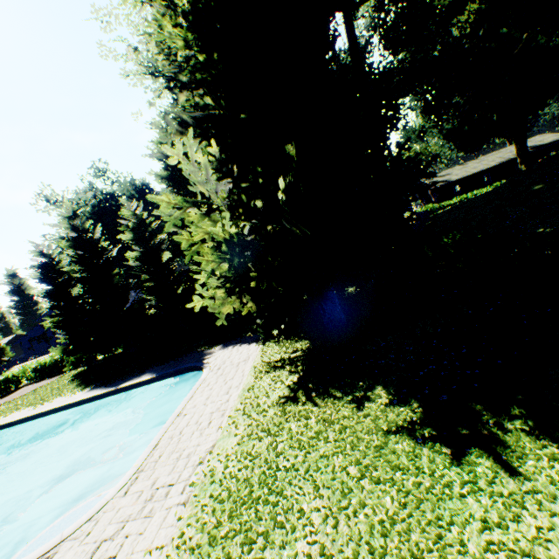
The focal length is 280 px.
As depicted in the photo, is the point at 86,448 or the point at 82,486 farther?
the point at 86,448

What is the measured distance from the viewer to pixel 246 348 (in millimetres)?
14820

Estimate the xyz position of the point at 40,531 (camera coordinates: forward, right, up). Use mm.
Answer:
(10312, -8814, -9297)

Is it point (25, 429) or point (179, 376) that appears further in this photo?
point (25, 429)

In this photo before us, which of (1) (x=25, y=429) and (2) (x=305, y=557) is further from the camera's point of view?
(1) (x=25, y=429)

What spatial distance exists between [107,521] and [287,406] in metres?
4.91

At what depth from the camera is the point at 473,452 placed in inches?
189

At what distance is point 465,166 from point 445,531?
61192 millimetres

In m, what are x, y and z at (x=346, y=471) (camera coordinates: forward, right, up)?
(5.34, 1.28, -3.67)

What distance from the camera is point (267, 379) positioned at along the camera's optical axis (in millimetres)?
10469

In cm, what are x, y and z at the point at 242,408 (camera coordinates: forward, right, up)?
(911, -121, -420)

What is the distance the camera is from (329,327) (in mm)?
12820

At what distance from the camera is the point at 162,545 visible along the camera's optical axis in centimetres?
524

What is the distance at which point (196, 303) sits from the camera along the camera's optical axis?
11.0 m

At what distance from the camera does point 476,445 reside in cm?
497

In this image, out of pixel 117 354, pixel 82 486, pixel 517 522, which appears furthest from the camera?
pixel 117 354

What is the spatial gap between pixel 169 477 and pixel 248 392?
3.45 meters

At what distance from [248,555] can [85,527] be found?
15.1 feet

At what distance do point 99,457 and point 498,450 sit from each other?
17036mm

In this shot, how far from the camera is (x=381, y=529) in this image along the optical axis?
4223 mm

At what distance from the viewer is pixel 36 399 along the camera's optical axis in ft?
67.8

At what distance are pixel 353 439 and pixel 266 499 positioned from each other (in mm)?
2100

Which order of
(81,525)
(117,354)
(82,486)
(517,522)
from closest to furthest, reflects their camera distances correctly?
(517,522)
(81,525)
(82,486)
(117,354)
